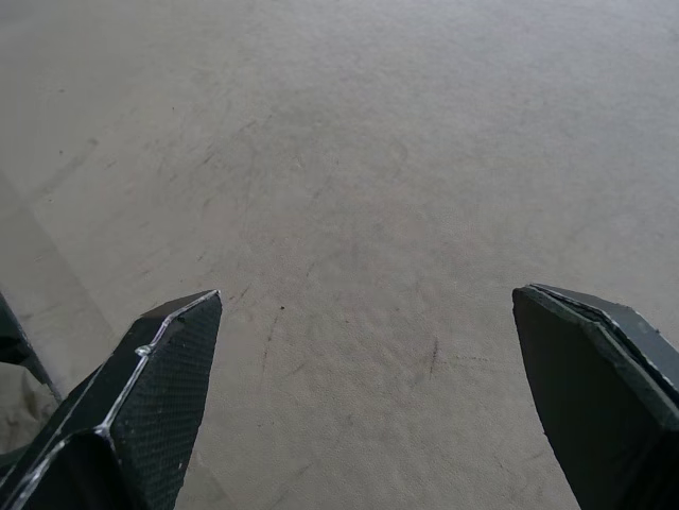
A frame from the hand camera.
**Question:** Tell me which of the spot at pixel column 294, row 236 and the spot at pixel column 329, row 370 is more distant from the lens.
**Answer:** The spot at pixel column 294, row 236

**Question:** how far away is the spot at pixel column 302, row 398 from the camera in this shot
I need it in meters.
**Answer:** 0.120 m

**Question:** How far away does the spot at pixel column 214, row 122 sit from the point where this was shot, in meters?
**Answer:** 0.176 m

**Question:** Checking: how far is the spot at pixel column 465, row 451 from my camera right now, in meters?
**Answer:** 0.111 m

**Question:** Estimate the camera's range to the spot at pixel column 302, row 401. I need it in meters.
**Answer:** 0.120 m

